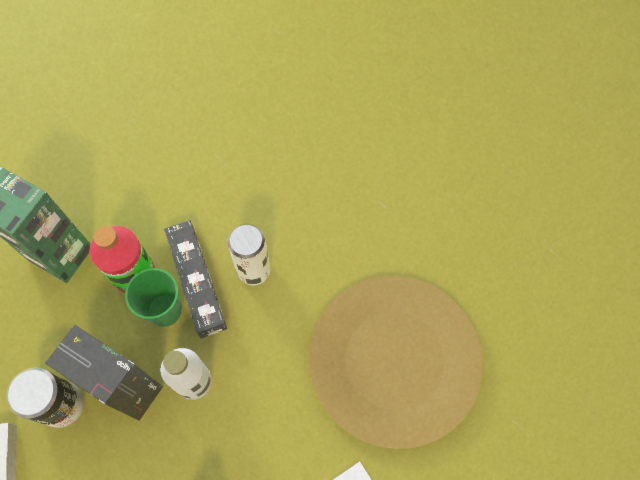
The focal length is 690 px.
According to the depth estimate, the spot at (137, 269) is 101.1cm from the camera.
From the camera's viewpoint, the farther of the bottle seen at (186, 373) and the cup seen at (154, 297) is the cup.
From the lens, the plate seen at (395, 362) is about 103.8cm away.
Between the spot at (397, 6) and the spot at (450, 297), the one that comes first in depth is the spot at (450, 297).
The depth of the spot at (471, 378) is 102.0cm.
